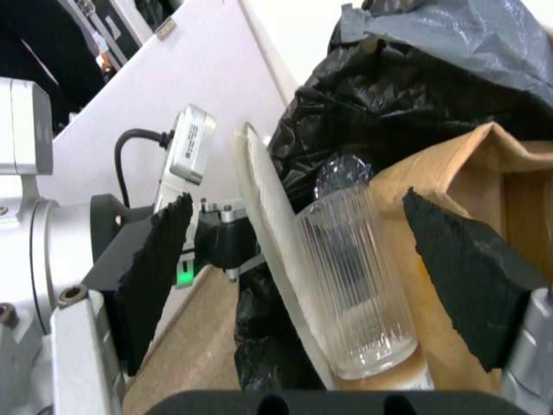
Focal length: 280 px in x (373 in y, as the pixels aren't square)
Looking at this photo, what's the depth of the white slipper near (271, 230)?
17.1 cm
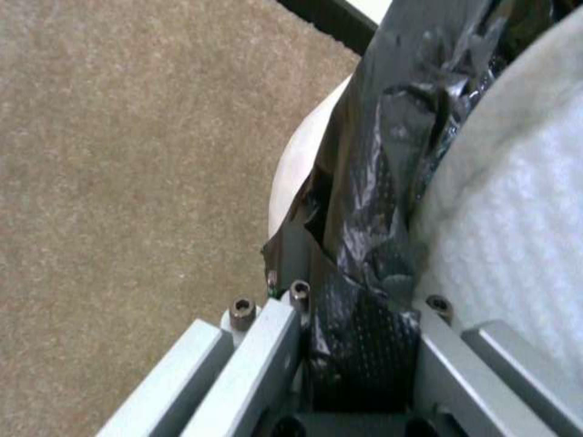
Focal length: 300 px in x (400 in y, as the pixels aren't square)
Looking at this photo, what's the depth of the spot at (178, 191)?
34.6 cm
